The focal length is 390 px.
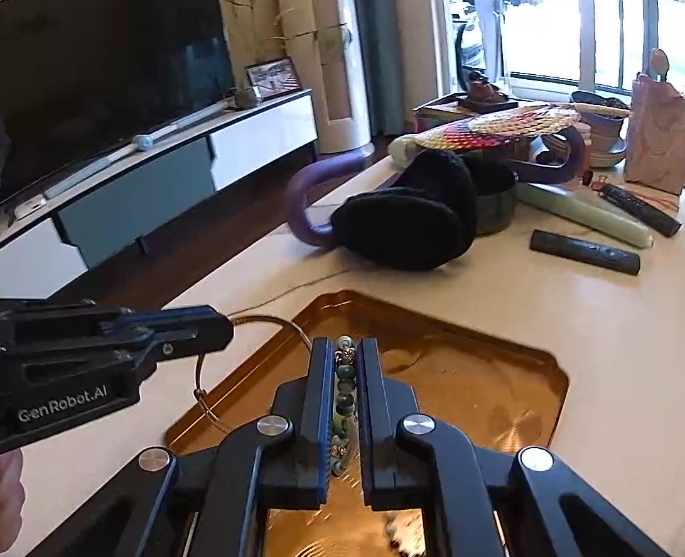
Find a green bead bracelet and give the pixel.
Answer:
(344, 388)

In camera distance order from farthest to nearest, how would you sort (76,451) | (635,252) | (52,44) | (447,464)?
1. (52,44)
2. (635,252)
3. (76,451)
4. (447,464)

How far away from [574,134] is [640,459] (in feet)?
1.40

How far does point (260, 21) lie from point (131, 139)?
81.2cm

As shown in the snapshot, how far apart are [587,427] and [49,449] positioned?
1.585 feet

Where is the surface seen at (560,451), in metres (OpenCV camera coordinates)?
(0.162, 0.132, 0.236)

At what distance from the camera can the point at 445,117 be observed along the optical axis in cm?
72.2

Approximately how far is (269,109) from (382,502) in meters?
1.57

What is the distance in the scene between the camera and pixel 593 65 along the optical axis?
137.7 centimetres

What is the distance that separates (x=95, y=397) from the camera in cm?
8.8

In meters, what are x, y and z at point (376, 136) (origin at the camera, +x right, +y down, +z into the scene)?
(0.197, -0.821, 2.128)

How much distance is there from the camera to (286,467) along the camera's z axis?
6.9 cm

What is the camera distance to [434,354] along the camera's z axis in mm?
335

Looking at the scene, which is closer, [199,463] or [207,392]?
[199,463]

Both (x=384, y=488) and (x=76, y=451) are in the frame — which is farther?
(x=76, y=451)

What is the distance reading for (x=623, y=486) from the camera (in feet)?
0.64

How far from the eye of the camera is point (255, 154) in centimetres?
145.8

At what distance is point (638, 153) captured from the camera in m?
0.51
